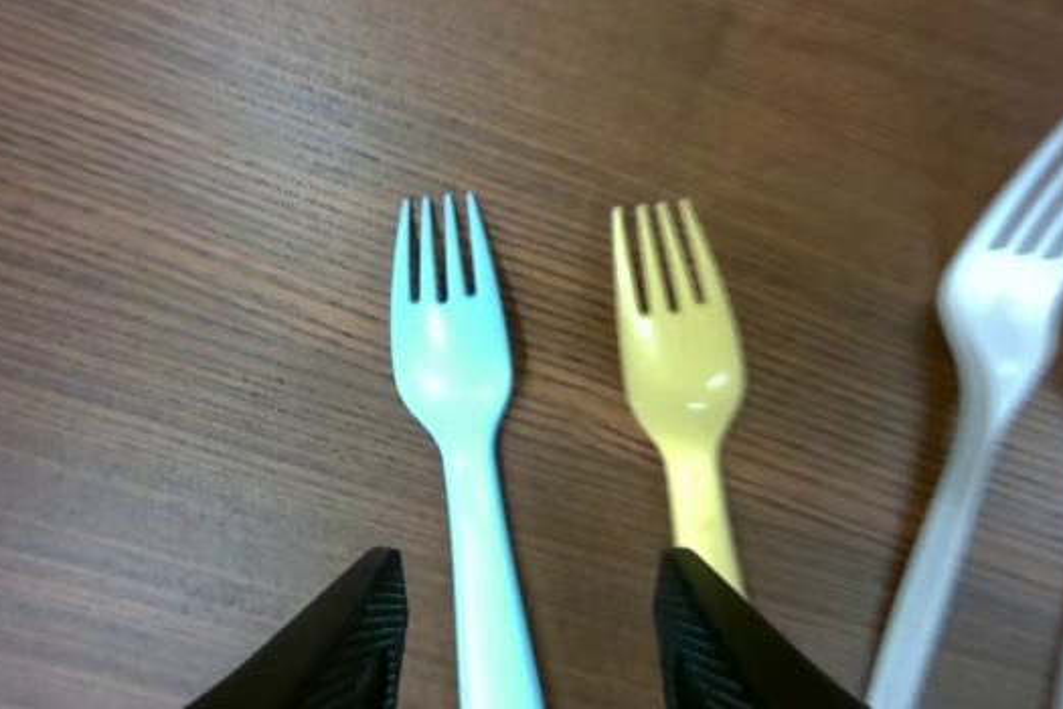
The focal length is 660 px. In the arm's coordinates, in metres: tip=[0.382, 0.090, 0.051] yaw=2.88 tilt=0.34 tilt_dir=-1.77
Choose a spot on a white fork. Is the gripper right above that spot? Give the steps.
White fork: at (1051, 215)
Spot straight below the gripper: (538, 458)
Offset right in the picture ≈ 0.114 m
Offset up in the picture ≈ 0.057 m
Picture right, in the arm's axes = (cos(yaw), sin(yaw)) = (cos(2.88), sin(2.88)) = (-0.966, 0.259)
Picture up, in the arm's axes = (-sin(yaw), cos(yaw)) = (-0.259, -0.966)
Move = offset right * picture right + offset up * picture up = 0.114 * (-0.966, 0.259) + 0.057 * (-0.259, -0.966) = (-0.125, -0.026) m
Goal = tip + move = (0.382, 0.090) + (-0.125, -0.026) = (0.257, 0.064) m
Distance to move = sqrt((-0.125)^2 + (-0.026)^2) = 0.128 m
Lined up (within 0.02 m)? 0.128 >= 0.02, so no
